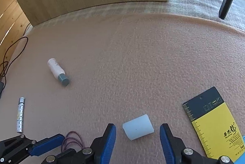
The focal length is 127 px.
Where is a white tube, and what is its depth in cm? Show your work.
Location: (138, 129)
Edge pixels: (125, 133), (150, 122)
Apparent size = √((150 − 125)² + (133 − 122)²) = 27 px
Real size ≈ 3.0 cm
Depth = focal length × real size / apparent size = 127 × 3.0 / 27 = 14.1 cm
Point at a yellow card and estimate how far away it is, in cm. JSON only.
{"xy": [213, 126], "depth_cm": 12.2}
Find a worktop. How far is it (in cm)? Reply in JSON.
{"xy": [157, 58], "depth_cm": 16.7}
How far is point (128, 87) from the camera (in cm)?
16.2
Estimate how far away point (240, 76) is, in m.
0.132
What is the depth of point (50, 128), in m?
0.172
